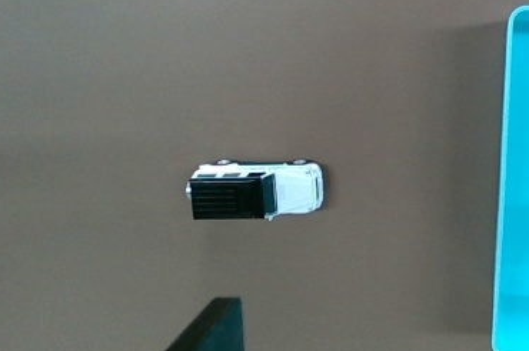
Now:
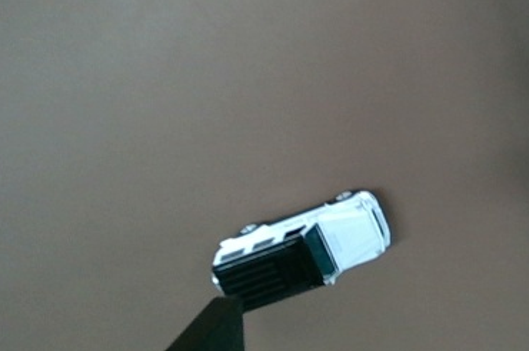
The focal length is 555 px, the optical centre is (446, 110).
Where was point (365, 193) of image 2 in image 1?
[315, 165]
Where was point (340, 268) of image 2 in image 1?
[279, 211]
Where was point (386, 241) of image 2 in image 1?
[318, 204]
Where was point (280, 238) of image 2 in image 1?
[244, 175]
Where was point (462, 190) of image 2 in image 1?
[384, 186]
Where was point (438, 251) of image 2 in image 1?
[352, 224]
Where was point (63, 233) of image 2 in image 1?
[89, 119]
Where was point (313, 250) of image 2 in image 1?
[265, 191]
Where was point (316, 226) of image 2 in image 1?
[273, 175]
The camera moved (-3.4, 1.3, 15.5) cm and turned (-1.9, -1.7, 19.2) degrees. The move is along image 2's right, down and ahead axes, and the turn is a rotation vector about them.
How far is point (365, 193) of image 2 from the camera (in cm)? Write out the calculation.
In image 1: (315, 165)
Lens distortion: small
Corrected for the turn = (315, 165) rotated by (1.9, 1.7, -19.2) degrees = (354, 183)
Disparity in x = 354 - 365 = -11 px
Pixels from centre = 354 - 446 = -92 px
Depth = (focal length * move right - pixels from centre * move ahead) / disparity = (555 * (-3.4) - (-92) * 15.5) / (-11) = (-1887 - (-1426)) / (-11) = -461 / (-11) = 41.9 cm
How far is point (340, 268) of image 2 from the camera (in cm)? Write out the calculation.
In image 1: (279, 211)
Lens distortion: small
Corrected for the turn = (279, 211) rotated by (1.9, 1.7, -19.2) degrees = (336, 238)
Disparity in y = 238 - 268 = -30 px
Pixels from centre = 238 - 110 = 128 px
Depth = (focal length * move down - pixels from centre * move ahead) / disparity = (555 * 1.3 - 128 * 15.5) / (-30) = (721.5 - 1984) / (-30) = -1262.5 / (-30) = 42.1 cm
